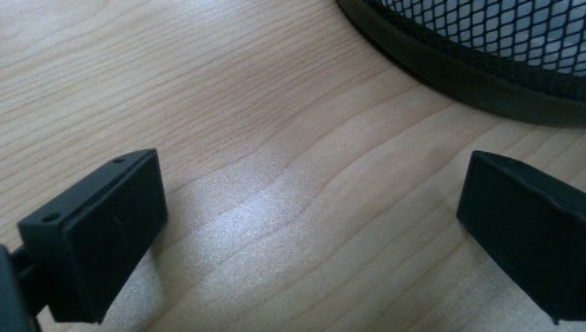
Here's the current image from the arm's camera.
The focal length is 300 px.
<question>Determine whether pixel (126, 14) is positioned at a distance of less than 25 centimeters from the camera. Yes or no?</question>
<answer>yes</answer>
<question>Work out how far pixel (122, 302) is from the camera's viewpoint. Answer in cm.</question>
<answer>9.2 centimeters</answer>
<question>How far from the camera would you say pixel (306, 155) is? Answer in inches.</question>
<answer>4.4 inches</answer>
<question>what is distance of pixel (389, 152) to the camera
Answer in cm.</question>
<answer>11.1 centimeters</answer>
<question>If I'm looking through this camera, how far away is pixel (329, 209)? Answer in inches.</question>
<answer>4.1 inches</answer>
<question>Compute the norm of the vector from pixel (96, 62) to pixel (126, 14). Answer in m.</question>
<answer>0.029 meters</answer>
